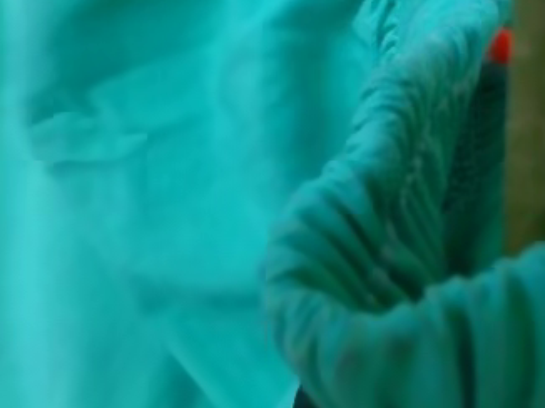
Q1. From where this photo was taken, how far away is the spot at pixel (x=400, y=117)?
A1. About 6.3 centimetres.

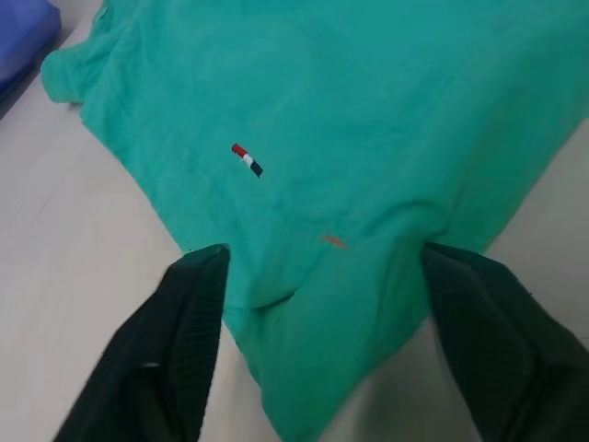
Q2. From where this photo was taken, how far away is the spot at pixel (x=235, y=138)?
A2. About 16.1 centimetres.

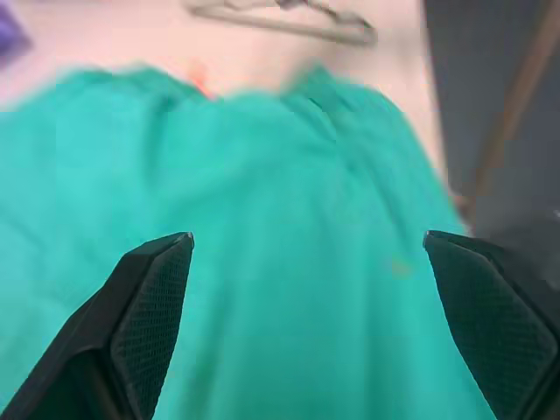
Q3. From where this photo was taken, how far away is the spot at pixel (x=122, y=318)?
A3. About 6.2 centimetres.

